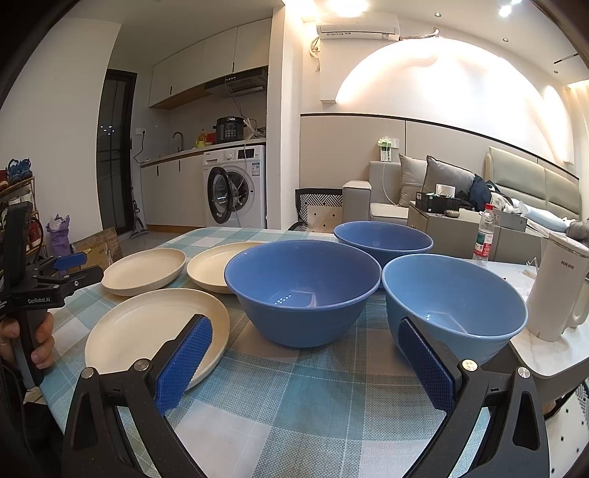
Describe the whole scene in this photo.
A table with a checked cloth holds several bowls and plates, with gripper fingers reaching in from the bottom of the view. At the left edge, a hand holds another dark gripper device. Behind the table are a kitchen area with a front-loading washing machine and a seating area with cushions.
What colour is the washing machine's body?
White.
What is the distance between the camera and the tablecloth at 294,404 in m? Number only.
0.16
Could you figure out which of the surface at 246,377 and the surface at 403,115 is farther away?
surface at 403,115
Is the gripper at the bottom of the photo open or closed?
It is open.
